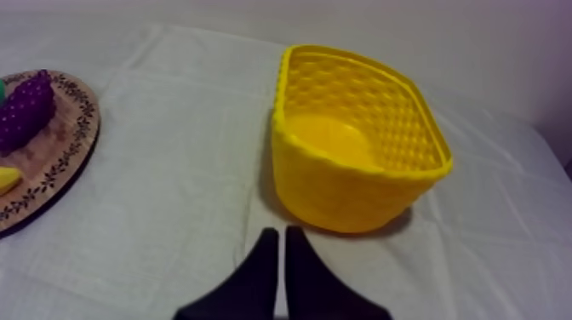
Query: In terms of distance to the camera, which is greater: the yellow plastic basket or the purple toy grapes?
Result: The yellow plastic basket
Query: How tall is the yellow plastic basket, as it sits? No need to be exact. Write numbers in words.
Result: Four inches
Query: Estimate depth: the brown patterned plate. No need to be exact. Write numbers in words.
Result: Twelve inches
